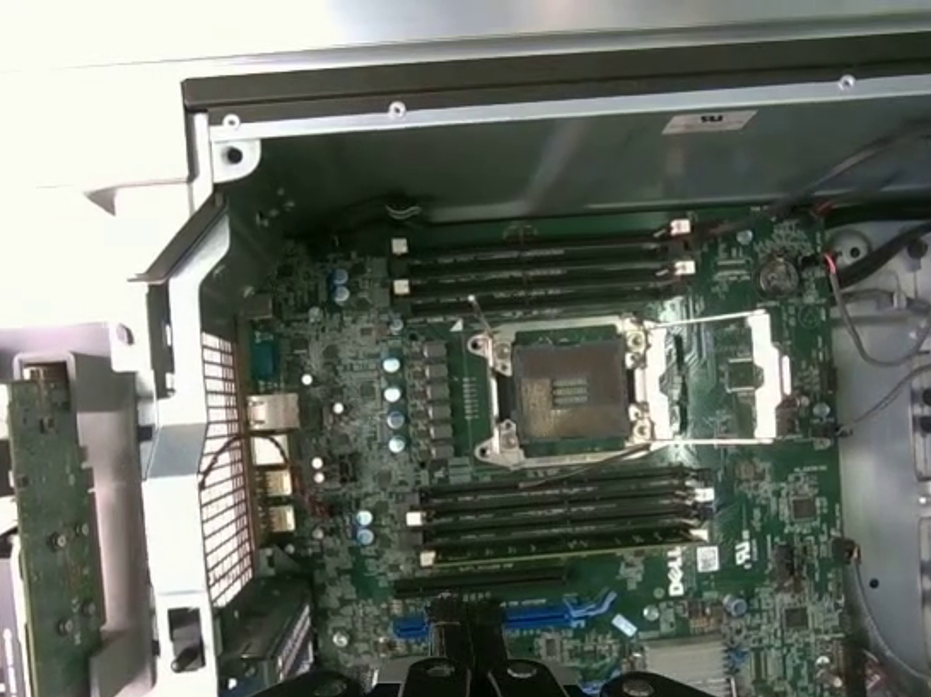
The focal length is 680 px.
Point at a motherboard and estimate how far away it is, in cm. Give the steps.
Pixel: (566, 419)
Opposite edges: (533, 222), (552, 661)
Size in the image = √((552 − 533)² + (661 − 222)²) = 439 px
Actual size ≈ 23.1 cm
Distance from the camera = focal length × actual size ÷ size in the image = 680 × 23.1 ÷ 439 = 35.8 cm
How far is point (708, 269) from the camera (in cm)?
35.2
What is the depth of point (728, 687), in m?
0.354
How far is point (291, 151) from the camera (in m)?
0.210
